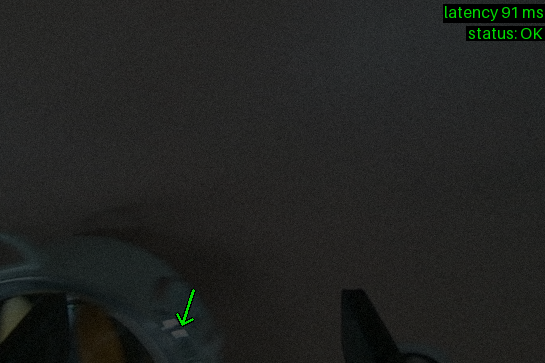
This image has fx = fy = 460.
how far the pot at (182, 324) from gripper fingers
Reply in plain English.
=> Approximately 239 millimeters.
